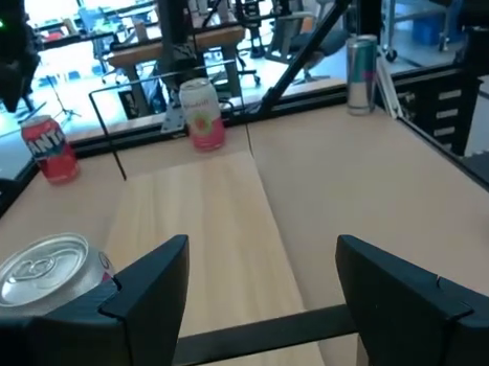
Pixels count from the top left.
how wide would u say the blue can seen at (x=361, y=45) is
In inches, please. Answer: Around 2.1 inches across.
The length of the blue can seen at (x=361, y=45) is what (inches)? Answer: around 5.7 inches
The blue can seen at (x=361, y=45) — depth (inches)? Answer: 23.7 inches, roughly.
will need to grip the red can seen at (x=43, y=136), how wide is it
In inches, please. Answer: About 2.5 inches, judging by the image.
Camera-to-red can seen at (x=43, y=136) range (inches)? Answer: Looks like 24.1 inches.
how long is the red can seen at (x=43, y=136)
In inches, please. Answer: Estimated 5.2 inches.
